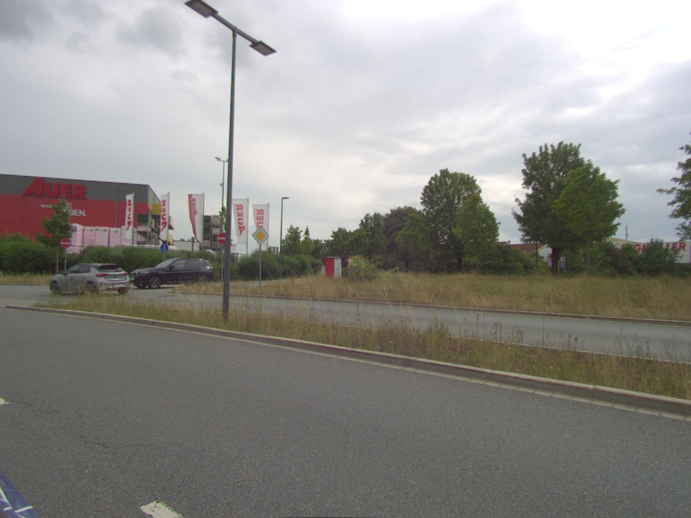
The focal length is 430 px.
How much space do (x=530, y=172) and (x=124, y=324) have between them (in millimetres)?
36526

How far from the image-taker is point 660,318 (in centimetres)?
1003

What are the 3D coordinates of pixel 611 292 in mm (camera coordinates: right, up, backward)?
(9571, -1178, -15888)

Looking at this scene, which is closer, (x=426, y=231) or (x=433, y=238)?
(x=426, y=231)

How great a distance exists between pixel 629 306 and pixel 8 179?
6319cm

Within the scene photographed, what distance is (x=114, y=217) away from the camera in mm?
54189

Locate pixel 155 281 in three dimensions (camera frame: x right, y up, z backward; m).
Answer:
(-10.22, -1.17, -22.83)

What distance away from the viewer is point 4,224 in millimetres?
50501

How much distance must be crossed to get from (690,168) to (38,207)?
63.3 metres

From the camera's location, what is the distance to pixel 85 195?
53210 mm

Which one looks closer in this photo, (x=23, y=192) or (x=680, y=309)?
(x=680, y=309)

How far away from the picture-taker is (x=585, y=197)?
2573 centimetres

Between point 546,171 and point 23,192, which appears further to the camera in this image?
point 23,192

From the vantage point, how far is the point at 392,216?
65668mm

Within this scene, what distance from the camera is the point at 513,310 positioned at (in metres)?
12.0

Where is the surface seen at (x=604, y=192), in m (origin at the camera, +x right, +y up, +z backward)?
(15.46, 3.84, -26.26)

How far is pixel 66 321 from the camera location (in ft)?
33.3

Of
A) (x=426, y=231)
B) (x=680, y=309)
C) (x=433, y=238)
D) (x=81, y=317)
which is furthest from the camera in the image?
(x=433, y=238)

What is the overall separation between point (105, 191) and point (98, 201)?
4.87 ft

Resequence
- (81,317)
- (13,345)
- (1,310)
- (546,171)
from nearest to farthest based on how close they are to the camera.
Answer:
(13,345), (81,317), (1,310), (546,171)

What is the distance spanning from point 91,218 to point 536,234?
5105cm

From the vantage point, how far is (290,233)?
4483cm

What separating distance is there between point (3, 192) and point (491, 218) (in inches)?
2188
